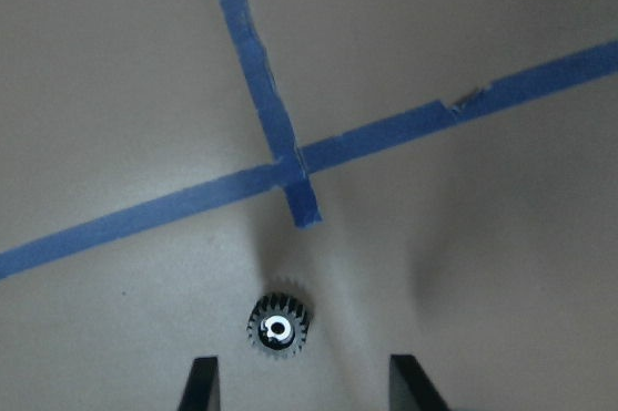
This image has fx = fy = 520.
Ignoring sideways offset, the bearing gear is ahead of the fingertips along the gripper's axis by 29 mm.
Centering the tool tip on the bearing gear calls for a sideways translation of 7 mm left.
